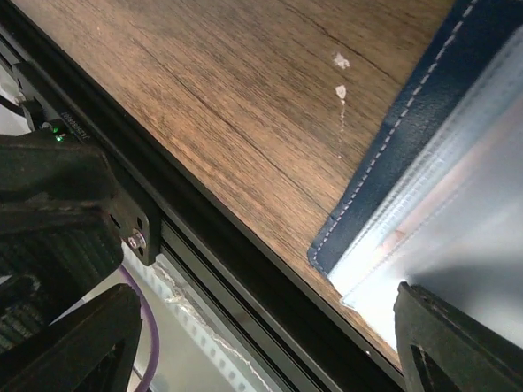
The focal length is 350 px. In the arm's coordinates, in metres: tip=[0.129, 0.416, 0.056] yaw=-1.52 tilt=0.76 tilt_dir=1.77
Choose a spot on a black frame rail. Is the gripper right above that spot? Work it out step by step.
Black frame rail: at (294, 334)
Going straight down, the gripper lands at: (337, 243)
Gap right in the picture ≈ -0.021 m
Gap up in the picture ≈ -0.079 m
Picture right, in the arm's axes = (cos(yaw), sin(yaw)) = (cos(-1.52), sin(-1.52)) = (0.051, -0.999)
Picture up, in the arm's axes = (-sin(yaw), cos(yaw)) = (0.999, 0.051)
Move = gap right × picture right + gap up × picture up = -0.021 × (0.051, -0.999) + (-0.079) × (0.999, 0.051) = (-0.080, 0.017) m
Goal = tip + move = (0.129, 0.416) + (-0.080, 0.017) = (0.049, 0.433) m
Length of the move = √((-0.080)² + 0.017²) = 0.082 m
Lined up (within 0.02 m)? 0.082 ≥ 0.02, so no
